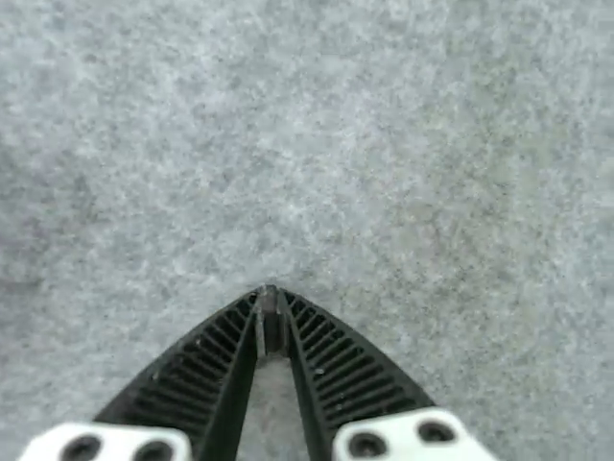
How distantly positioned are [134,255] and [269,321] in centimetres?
4.0

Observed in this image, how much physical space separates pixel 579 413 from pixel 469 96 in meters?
0.111

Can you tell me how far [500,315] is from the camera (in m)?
0.138

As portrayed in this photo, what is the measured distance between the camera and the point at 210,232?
12.0cm

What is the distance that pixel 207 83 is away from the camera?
4.62 inches

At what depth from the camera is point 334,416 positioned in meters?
0.081

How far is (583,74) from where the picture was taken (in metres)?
0.138

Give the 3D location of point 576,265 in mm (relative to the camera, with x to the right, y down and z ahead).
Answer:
(90, 12, 142)

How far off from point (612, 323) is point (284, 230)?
116 mm

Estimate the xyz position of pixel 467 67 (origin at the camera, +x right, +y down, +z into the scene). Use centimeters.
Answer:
(5.1, -4.7, 13.1)

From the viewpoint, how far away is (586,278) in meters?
0.143

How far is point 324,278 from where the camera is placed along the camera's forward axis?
0.126 metres

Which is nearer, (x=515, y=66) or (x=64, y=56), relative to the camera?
(x=64, y=56)

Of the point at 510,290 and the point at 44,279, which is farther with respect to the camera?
the point at 510,290

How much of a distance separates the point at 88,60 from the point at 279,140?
2.07 inches

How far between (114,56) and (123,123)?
0.017 metres

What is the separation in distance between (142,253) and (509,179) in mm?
111

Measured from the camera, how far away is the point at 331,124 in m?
0.124

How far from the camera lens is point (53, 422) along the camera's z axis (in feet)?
0.378

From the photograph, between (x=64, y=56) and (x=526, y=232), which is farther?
(x=526, y=232)

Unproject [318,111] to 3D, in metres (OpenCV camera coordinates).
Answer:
(0.006, -0.032, 0.123)
